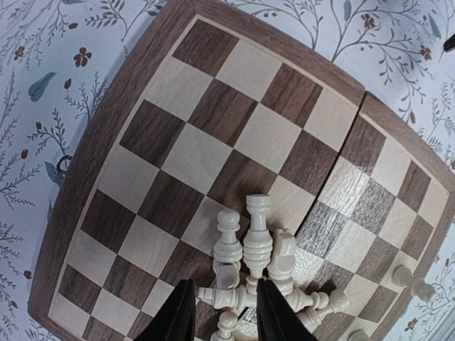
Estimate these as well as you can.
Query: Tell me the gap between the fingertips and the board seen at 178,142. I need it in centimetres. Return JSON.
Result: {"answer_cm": 8.2}
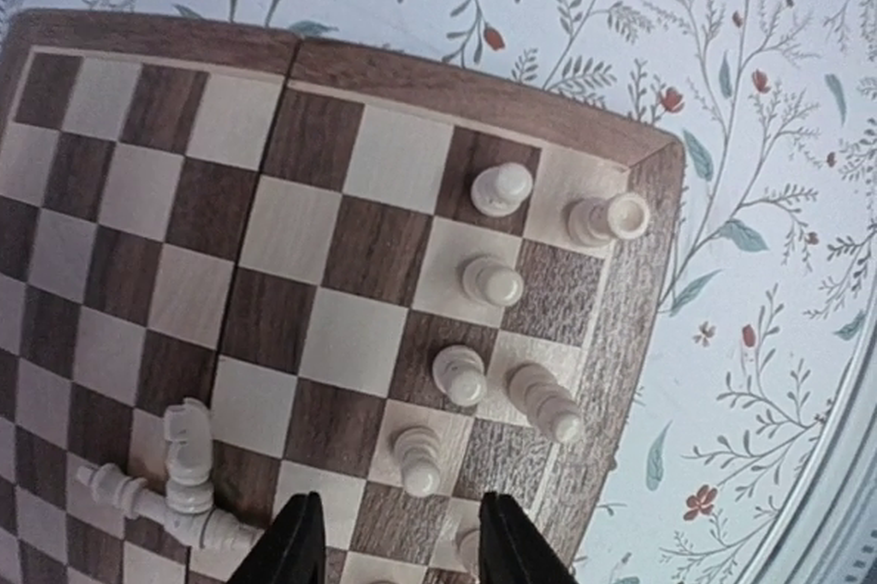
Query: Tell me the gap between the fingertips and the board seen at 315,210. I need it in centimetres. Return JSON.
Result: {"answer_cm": 9.8}
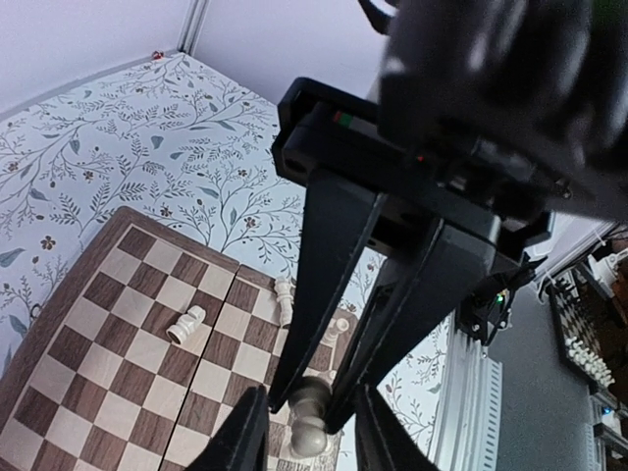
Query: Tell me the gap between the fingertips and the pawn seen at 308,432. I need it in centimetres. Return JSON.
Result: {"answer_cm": 1.1}
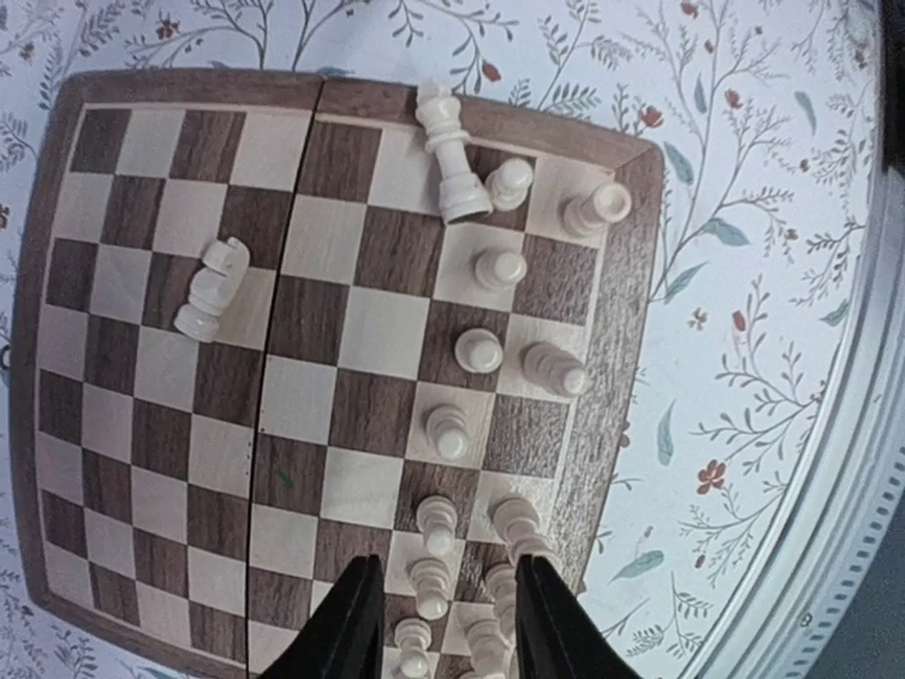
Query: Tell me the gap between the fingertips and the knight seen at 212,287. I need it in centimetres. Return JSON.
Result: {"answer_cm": 12.4}
